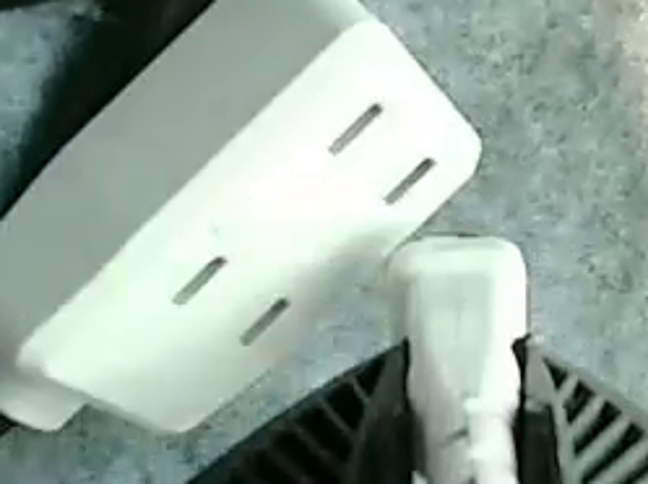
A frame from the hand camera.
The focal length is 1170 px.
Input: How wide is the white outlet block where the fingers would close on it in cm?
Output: approx. 3.3 centimeters
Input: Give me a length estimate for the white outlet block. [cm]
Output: approx. 5.9 centimeters
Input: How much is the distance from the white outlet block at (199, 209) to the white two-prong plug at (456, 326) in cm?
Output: approx. 2.9 centimeters
